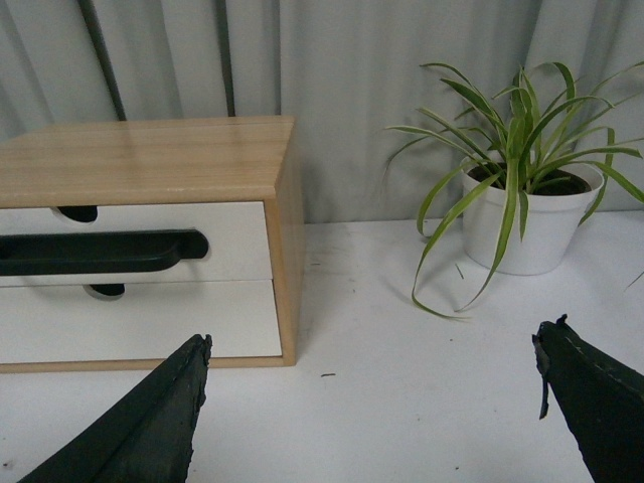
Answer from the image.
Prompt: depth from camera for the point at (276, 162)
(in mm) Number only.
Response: 375

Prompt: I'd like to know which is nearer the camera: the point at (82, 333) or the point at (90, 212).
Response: point at (90, 212)

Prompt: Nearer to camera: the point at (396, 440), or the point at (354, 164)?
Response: point at (396, 440)

